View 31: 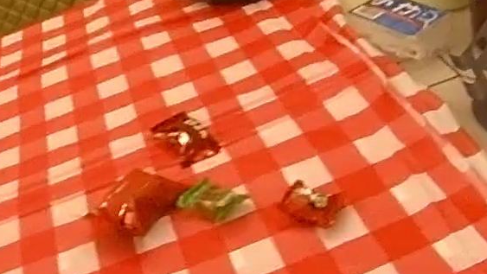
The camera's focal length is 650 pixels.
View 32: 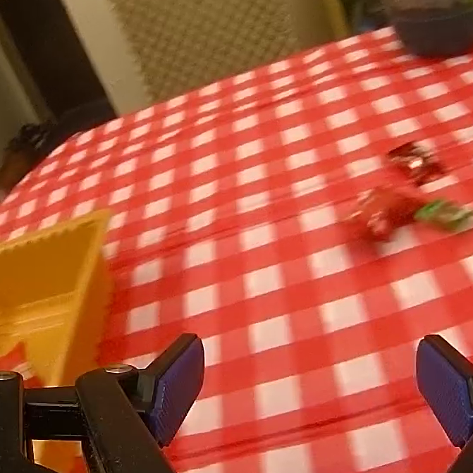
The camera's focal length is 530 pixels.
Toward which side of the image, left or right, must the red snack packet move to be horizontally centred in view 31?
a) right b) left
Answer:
a
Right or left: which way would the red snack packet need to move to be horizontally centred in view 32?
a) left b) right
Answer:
a
